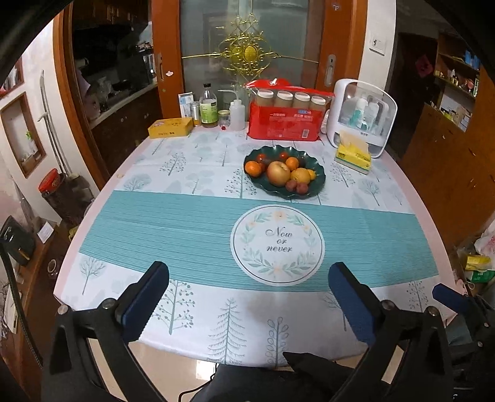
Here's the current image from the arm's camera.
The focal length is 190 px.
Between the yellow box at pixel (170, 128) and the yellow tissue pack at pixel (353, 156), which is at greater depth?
It would be the yellow box.
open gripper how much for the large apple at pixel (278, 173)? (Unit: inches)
I'd estimate 2.4 in.
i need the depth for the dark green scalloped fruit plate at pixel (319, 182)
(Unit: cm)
About 50.0 cm from the camera.
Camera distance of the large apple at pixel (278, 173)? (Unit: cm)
Looks like 46.4 cm.
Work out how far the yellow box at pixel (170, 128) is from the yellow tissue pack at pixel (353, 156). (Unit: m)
Straight line: 0.701 m.
